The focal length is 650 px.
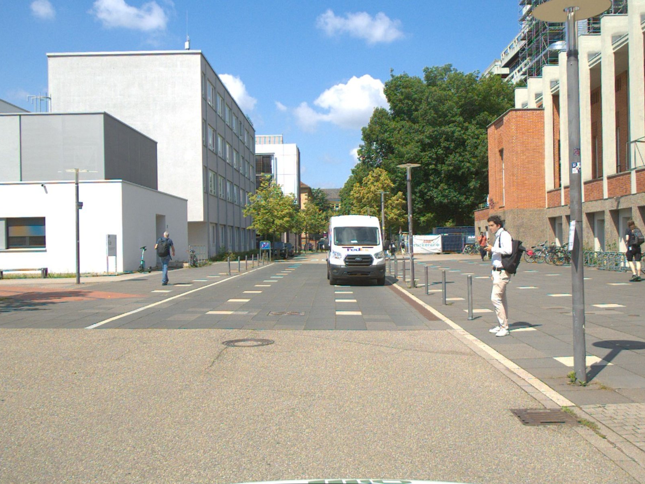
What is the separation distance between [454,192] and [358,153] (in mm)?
14460

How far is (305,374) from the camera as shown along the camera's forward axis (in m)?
7.50

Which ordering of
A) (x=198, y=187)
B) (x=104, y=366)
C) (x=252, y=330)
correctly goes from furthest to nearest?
(x=198, y=187)
(x=252, y=330)
(x=104, y=366)

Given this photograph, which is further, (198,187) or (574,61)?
(198,187)

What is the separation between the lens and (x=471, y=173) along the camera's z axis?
226ft

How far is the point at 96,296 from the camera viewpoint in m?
17.9

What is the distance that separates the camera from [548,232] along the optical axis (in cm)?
4015

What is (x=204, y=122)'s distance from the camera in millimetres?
53325

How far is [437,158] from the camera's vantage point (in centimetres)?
7055

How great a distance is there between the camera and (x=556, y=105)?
40275 mm

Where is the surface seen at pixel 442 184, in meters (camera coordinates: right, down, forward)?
(12.88, -5.87, 69.57)

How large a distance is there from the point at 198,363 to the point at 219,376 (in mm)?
947

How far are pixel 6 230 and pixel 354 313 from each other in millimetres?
25224

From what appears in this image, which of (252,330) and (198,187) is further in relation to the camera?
(198,187)

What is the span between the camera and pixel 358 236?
24879 mm

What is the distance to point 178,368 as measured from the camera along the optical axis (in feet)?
25.5

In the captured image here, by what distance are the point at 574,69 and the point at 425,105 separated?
64637mm

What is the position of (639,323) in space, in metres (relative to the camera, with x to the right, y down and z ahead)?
(5.22, 1.28, 10.69)

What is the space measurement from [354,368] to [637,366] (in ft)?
10.7

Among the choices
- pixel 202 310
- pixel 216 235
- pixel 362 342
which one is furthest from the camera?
pixel 216 235

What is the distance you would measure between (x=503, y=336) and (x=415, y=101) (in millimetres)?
66610

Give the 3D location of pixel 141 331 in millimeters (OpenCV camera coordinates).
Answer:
(-3063, 1440, 11041)

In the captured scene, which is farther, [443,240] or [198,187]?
[443,240]
